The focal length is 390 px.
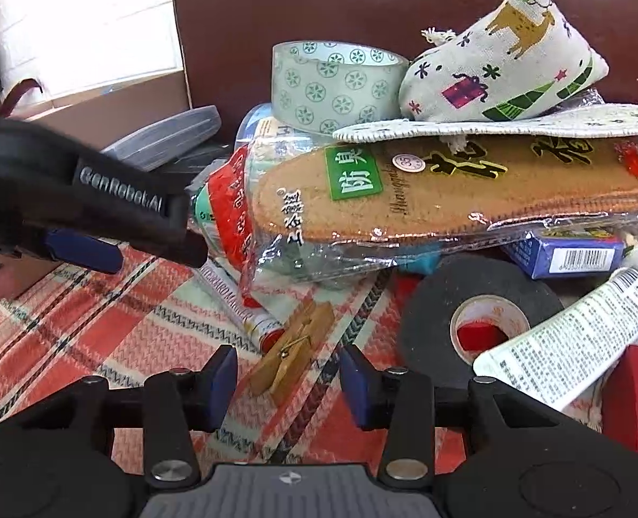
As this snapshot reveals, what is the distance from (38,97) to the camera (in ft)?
1.629

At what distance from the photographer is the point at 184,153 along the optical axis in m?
0.333

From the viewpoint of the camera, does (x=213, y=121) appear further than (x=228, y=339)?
Yes

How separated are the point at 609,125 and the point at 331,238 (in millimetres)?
156

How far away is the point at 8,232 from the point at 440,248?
184 mm

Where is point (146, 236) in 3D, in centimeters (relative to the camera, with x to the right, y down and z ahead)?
(-6.6, -0.9, 14.4)

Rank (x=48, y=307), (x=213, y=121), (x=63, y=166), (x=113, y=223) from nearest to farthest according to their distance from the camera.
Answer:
1. (x=63, y=166)
2. (x=113, y=223)
3. (x=48, y=307)
4. (x=213, y=121)

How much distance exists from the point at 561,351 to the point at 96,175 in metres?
0.184

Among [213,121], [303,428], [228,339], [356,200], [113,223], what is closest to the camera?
[113,223]

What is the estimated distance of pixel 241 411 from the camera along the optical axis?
0.543ft

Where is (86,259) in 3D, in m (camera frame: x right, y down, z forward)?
(-0.135, 0.000, 0.206)

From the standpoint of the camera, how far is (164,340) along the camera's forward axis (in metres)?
0.204

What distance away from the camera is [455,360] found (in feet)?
0.497

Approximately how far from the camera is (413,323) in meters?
0.167

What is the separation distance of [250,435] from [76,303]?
16.7 centimetres

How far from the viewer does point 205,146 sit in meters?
0.357

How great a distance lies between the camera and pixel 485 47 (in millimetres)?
171

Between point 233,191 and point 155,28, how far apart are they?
28.7 cm

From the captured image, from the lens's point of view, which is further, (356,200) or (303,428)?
(356,200)

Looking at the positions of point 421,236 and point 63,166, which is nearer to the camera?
point 63,166

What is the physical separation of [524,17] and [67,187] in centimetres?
20.7

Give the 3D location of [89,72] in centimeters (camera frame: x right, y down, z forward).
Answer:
(-30.5, -25.2, 43.1)

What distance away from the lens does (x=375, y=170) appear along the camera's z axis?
0.190 meters
